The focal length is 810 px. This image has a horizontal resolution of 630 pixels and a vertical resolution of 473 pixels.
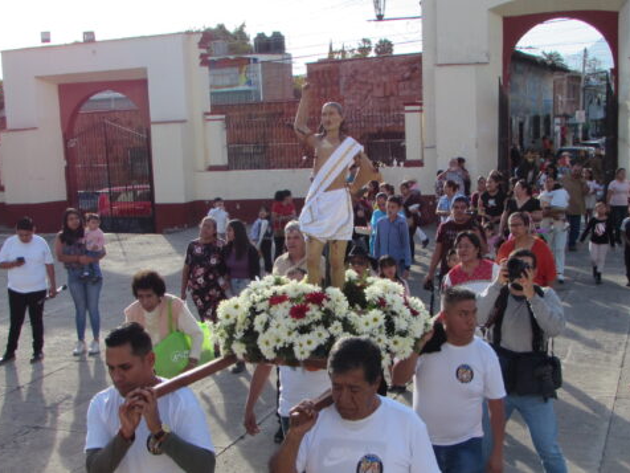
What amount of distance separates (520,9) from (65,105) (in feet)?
39.2

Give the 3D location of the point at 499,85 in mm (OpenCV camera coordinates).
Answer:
(4054, -3313, 17774)

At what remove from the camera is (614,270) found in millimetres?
12813

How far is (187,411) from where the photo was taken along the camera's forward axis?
124 inches

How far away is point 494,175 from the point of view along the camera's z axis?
12.2 m

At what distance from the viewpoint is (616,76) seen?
1836 cm

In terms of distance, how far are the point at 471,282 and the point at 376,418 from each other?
3.38 meters

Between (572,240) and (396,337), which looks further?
(572,240)

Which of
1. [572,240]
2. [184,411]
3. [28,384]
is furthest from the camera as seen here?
[572,240]

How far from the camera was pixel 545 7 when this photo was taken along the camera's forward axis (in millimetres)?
17904

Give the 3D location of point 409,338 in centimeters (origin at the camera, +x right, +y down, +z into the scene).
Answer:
(46, 49, 392)

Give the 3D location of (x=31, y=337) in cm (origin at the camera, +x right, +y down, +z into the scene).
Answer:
(-365, 129, 1046)

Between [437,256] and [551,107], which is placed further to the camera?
[551,107]

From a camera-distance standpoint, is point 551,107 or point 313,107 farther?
point 551,107

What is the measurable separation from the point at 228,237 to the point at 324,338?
5.18 m

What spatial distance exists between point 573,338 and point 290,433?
687 cm

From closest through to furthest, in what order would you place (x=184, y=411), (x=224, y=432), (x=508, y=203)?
(x=184, y=411) → (x=224, y=432) → (x=508, y=203)

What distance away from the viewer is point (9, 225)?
2216cm

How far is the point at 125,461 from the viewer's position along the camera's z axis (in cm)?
320

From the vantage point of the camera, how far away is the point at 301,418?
2.88 metres

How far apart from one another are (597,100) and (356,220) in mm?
44548

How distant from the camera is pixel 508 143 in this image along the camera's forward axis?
17647 mm

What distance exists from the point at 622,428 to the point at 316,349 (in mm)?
3763
